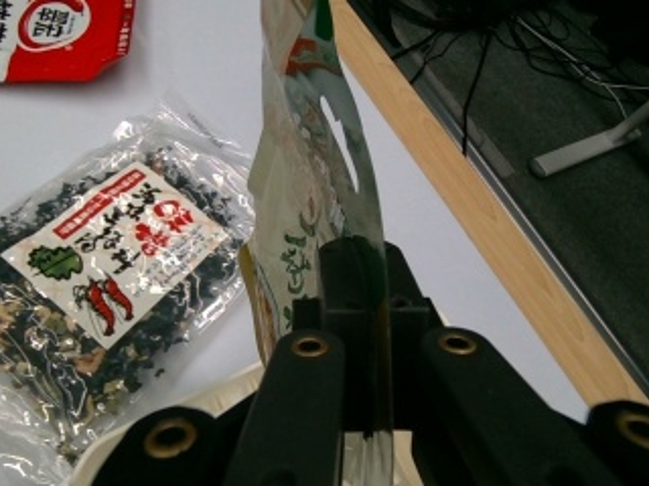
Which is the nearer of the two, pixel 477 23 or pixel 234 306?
pixel 234 306

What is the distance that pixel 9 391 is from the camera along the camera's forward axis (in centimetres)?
27.1

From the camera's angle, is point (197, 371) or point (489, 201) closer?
point (197, 371)

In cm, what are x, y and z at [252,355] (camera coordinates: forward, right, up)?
(33.2, -5.4, -8.5)

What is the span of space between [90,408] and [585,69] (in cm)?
202.2

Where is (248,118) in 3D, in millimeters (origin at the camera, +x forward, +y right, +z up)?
(423, -73, 120)

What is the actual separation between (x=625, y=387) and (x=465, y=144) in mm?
1111

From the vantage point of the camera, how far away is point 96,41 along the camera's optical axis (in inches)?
15.49

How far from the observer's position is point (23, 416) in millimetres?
269

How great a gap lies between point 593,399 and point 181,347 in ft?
1.195

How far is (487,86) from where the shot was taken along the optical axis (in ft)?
5.148

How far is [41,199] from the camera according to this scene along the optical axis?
32.7 cm

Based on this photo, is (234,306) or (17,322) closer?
(17,322)

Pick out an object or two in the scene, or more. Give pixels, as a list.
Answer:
- thin pouch [315,193]

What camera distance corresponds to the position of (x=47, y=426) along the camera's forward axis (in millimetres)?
270

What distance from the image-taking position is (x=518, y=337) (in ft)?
1.295

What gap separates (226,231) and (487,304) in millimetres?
241

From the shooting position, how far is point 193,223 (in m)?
0.344
